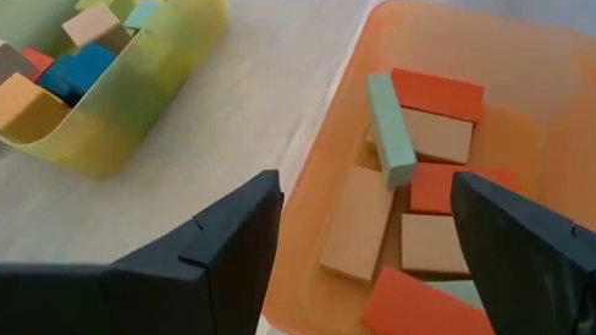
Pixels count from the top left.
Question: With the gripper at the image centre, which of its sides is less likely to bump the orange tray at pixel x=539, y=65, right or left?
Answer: Left.

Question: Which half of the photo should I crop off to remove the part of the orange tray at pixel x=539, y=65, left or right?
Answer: Right.

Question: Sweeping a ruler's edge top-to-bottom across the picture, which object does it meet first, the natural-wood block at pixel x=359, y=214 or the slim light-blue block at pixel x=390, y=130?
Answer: The slim light-blue block.

